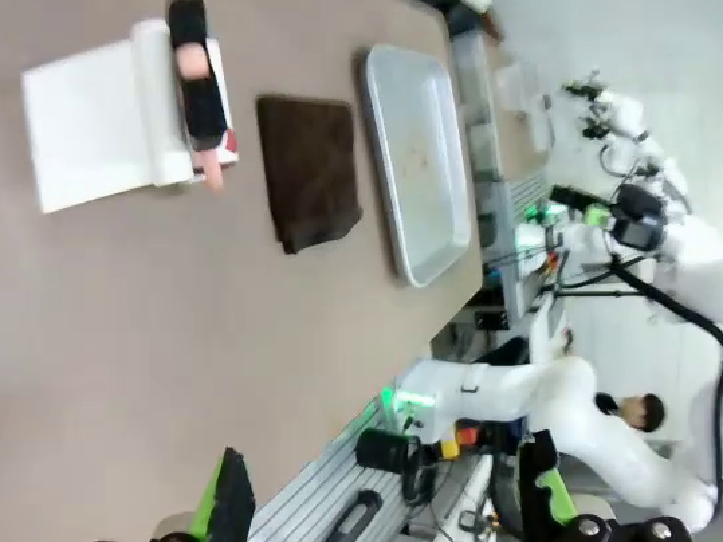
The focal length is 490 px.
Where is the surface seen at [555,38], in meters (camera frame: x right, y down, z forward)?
(1.420, -1.701, 3.080)

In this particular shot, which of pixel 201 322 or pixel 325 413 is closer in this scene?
pixel 201 322

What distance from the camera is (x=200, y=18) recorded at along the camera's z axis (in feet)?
0.720

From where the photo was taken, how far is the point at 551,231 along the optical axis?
2137 mm

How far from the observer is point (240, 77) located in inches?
17.68

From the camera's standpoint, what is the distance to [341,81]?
602mm

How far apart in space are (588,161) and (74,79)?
356.0 centimetres

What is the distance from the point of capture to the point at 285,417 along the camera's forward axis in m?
0.496

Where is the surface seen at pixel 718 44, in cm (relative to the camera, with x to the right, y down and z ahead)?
(241.0, -155.3, 239.4)

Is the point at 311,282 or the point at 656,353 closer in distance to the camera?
the point at 311,282

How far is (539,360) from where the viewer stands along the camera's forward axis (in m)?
2.280

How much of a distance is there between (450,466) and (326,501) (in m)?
0.516

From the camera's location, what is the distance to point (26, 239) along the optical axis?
10.63 inches

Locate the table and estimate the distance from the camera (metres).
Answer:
(74, 342), 0.300 metres

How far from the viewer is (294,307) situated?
514mm

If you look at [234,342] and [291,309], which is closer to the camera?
[234,342]

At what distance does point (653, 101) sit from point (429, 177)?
9.613 feet

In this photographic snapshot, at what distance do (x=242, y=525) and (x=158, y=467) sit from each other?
29.4 cm
